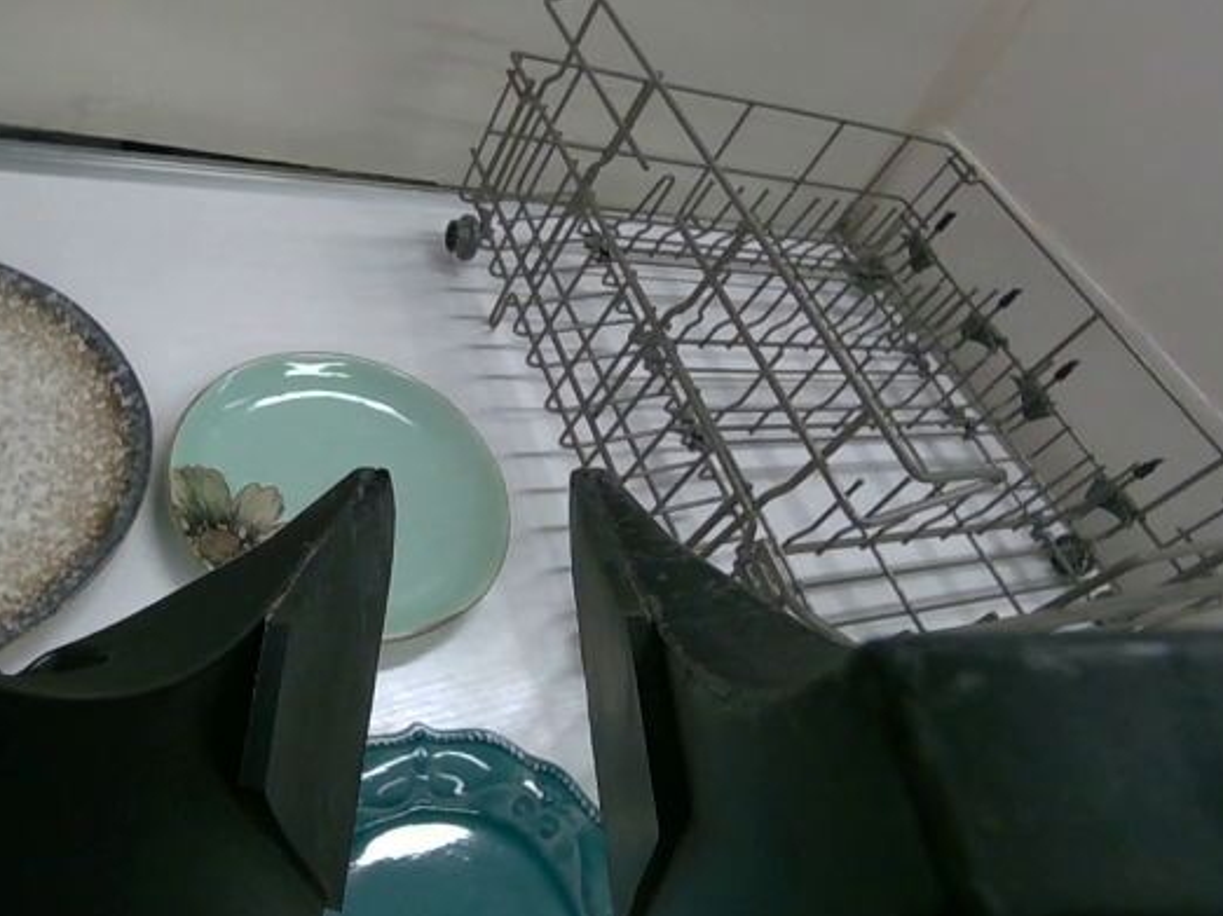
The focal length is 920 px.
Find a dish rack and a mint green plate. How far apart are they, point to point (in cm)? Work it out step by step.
Dish rack: pixel (931, 429), depth ≈ 82.2 cm
Mint green plate: pixel (279, 427), depth ≈ 54.5 cm
Difference across the image ≈ 51.6 cm
Depth difference = 82.2 - 54.5 = 27.7 cm
Distance = √(difference across the image² + depth difference²) = √(51.6² + 27.7²) = 58.6 cm
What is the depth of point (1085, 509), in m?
0.754
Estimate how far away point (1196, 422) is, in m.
0.758
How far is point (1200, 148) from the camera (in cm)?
76.1
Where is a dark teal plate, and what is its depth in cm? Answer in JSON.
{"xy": [476, 837], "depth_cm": 43.4}
